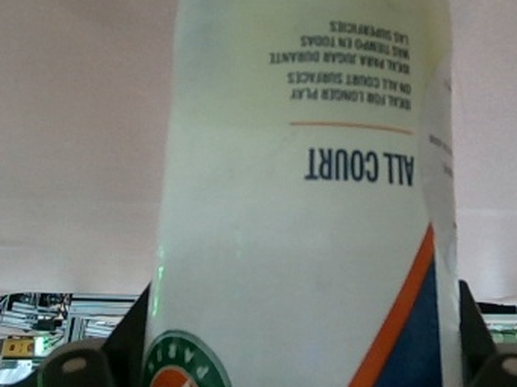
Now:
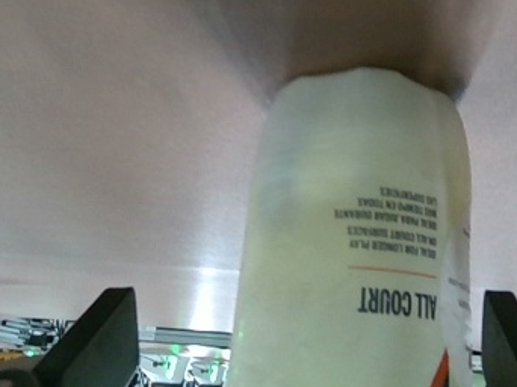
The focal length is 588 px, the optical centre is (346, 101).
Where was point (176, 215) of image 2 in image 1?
[156, 112]
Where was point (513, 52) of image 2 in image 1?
out of view
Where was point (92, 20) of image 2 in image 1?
out of view
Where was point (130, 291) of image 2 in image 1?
on the gripper
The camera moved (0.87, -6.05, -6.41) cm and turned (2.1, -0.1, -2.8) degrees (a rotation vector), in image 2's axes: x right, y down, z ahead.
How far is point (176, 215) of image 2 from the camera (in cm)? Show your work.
In image 1: (156, 112)
Lens distortion: small
Corrected for the turn = (156, 112) rotated by (-2.1, 0.1, 2.8) degrees = (156, 124)
Parallax in y = 124 - 215 = -91 px
Pixels from centre = 124 - 101 = 23 px
Depth = (focal length × move down - pixels from centre × move ahead) / parallax = (588 × (-6.05) - 23 × (-6.41)) / (-91) = (-3557.4 - (-147.43)) / (-91) = -3409.97 / (-91) = 37.5 cm
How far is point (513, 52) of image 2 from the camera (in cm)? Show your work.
In image 1: out of view, so can't triangulate
Estimated depth ≈ 17.7 cm
